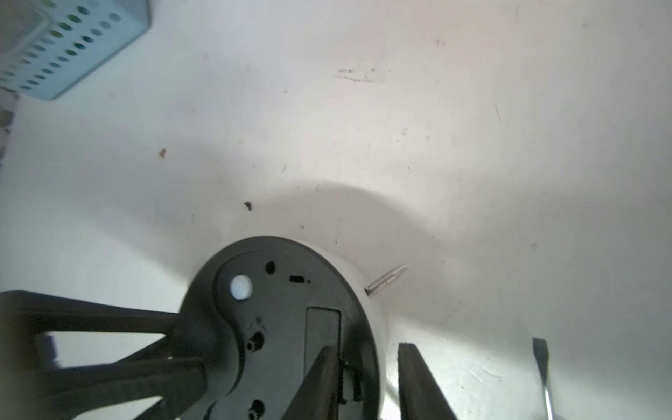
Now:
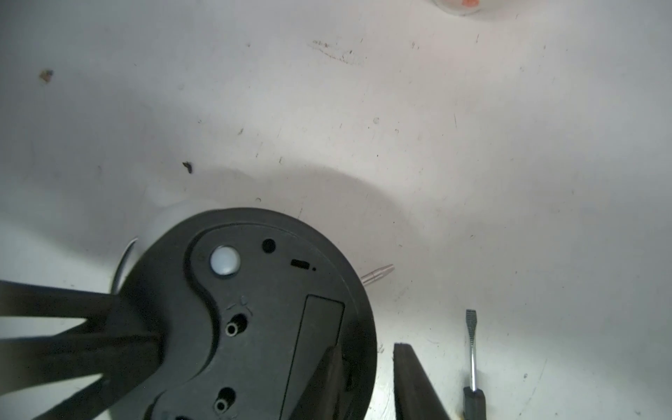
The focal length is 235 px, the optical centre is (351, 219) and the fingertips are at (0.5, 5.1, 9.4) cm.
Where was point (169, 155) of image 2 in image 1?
[235, 198]
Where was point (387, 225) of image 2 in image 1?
[424, 240]
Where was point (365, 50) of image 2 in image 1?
[388, 64]
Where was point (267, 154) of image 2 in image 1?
[306, 184]
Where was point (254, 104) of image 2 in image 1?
[293, 141]
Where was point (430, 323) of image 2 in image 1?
[488, 351]
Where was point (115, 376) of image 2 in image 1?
[168, 398]
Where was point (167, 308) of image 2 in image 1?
[204, 333]
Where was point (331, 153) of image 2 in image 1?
[362, 173]
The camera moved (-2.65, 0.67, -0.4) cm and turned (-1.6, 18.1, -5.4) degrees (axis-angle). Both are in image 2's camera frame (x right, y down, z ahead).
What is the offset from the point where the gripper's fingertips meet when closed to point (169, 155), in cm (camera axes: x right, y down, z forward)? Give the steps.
Same point in image 1: (235, 198)
Lens distortion: small
With the camera's turn undone = (235, 198) rotated by (1.6, -18.1, 5.4) degrees = (124, 167)
Shift in x = 124 − 169 = -45 px
Pixels from centre = 124 − 351 = -227 px
Depth = (focal length × move right − pixels from centre × move ahead) / shift = (235 × (-2.65) − (-227) × (-0.4)) / (-45) = (-622.75 − 90.8) / (-45) = -713.55 / (-45) = 15.9 cm
Right of the camera ≈ -12.4 cm
Down from the camera ≈ -4.1 cm
Offset = (right, down, depth) − fingertips = (-12.4, -4.1, 15.9) − (0.5, 5.1, 9.4) = (-12.9, -9.2, 6.5) cm
If I closed now, would that point be between the fingertips? no
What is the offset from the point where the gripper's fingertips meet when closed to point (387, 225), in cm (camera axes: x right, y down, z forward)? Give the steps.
Same point in image 1: (424, 240)
Lens distortion: small
With the camera's turn undone = (424, 240) rotated by (1.6, -18.1, 5.4) degrees = (346, 236)
Shift in x = 346 − 387 = -41 px
Pixels from centre = 346 − 351 = -5 px
Depth = (focal length × move right − pixels from centre × move ahead) / shift = (235 × (-2.65) − (-5) × (-0.4)) / (-41) = (-622.75 − 2) / (-41) = -624.75 / (-41) = 15.2 cm
Right of the camera = (x − centre x) × depth / focal length = (387 − 351) × 15.2 / 235 = 2.3 cm
Down from the camera = (y − centre y) × depth / focal length = (225 − 219) × 15.2 / 235 = 0.4 cm
Offset = (right, down, depth) − fingertips = (2.3, 0.4, 15.2) − (0.5, 5.1, 9.4) = (1.8, -4.7, 5.8) cm
If I closed now, would that point be between the fingertips? no
